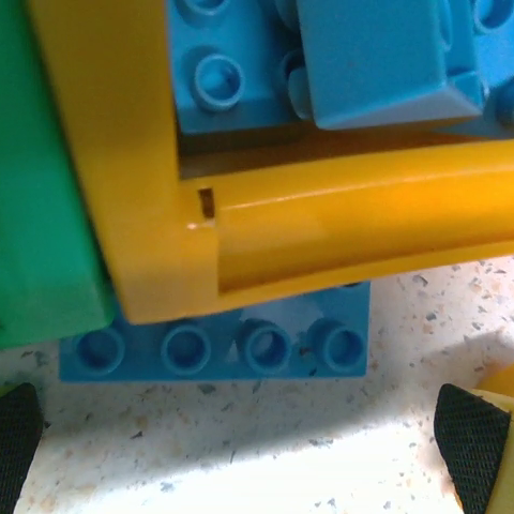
**If I want the fingers aimed exactly at the green container located at (21, 281), how do I shift them without going forward? Round it.**
Left: 1 in, then up: 2 in.

**Is the lego located at (307, 336) less than 2 in from where the fingers end? Return a boolean.**
True

